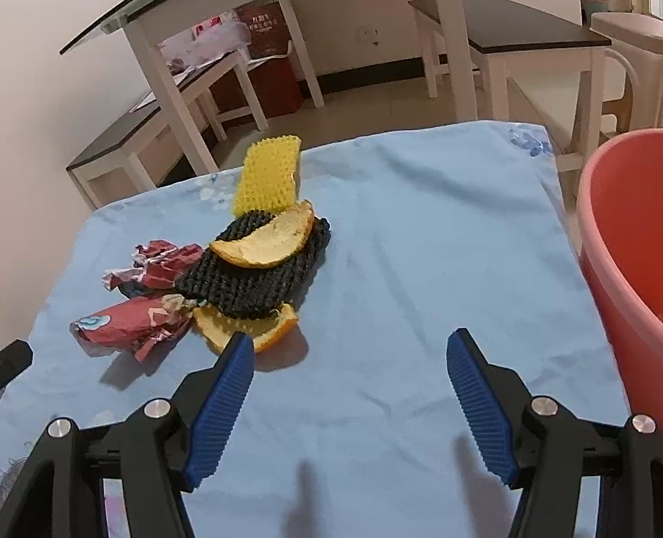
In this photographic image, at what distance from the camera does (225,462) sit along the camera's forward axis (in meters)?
0.173

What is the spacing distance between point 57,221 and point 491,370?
126.4 centimetres

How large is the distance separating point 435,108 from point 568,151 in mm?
616

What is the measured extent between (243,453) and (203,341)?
0.090 metres

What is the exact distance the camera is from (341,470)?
0.506ft

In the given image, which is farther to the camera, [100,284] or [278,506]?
[100,284]

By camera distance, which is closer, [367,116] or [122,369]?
[122,369]

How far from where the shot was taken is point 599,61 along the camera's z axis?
520 mm

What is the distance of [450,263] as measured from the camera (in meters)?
0.216

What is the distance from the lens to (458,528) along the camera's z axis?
119mm

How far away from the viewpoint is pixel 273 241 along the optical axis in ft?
0.842

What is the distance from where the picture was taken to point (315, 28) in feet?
5.012

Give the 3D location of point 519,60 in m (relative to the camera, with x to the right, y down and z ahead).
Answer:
(0.363, -0.403, 0.554)

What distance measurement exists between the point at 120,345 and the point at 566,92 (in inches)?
68.77

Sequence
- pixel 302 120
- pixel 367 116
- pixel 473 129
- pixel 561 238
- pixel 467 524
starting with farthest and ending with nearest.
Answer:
pixel 302 120, pixel 367 116, pixel 473 129, pixel 561 238, pixel 467 524

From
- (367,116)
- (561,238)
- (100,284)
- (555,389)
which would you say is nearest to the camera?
(555,389)

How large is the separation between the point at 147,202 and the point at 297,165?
19.5 centimetres

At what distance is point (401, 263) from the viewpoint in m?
0.229

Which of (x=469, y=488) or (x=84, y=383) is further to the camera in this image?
(x=84, y=383)

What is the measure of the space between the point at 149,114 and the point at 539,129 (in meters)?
1.076

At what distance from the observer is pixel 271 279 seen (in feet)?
0.754

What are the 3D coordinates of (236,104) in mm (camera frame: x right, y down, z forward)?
(-509, -849, 1715)

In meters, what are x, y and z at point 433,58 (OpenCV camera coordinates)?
(0.435, -0.910, 1.345)
